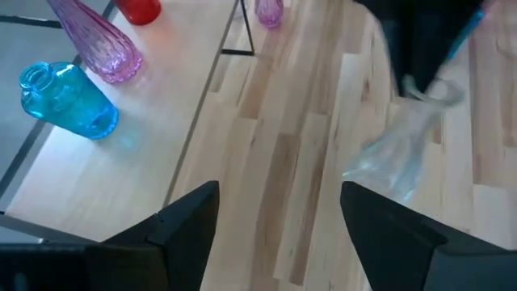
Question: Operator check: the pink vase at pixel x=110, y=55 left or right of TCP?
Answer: Easy: left.

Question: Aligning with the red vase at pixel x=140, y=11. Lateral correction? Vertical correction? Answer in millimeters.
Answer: 192 mm to the left and 115 mm up, then it's aligned.

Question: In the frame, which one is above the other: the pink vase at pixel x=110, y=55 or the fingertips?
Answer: The pink vase at pixel x=110, y=55 appears above the fingertips in the frame.

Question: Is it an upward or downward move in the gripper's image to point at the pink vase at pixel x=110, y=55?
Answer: Up in the wrist-cam view.

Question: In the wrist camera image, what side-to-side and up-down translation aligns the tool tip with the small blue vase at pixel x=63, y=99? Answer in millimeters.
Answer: Jog 220 mm to the left and 9 mm up.

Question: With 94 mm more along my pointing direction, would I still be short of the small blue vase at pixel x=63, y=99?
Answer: Yes

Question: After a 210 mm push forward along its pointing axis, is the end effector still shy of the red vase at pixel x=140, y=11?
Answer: Yes

